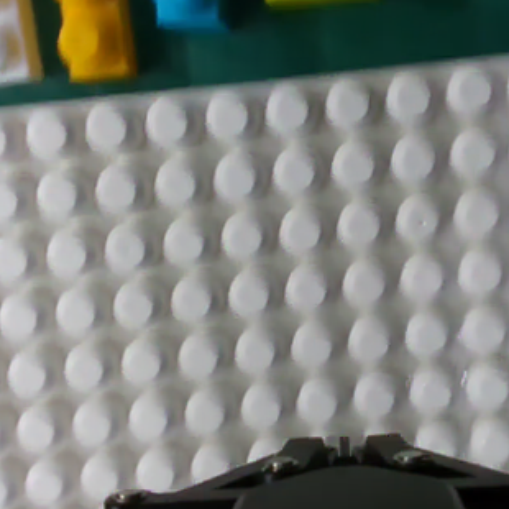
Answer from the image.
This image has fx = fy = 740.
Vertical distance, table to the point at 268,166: 0.034 metres
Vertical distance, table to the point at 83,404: 0.031 metres
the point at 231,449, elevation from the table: 0.031 metres
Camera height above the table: 0.431 metres
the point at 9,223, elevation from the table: 0.037 metres
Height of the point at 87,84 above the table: 0.000 metres
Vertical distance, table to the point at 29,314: 0.037 metres
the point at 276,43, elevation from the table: 0.000 metres
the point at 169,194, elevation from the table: 0.038 metres
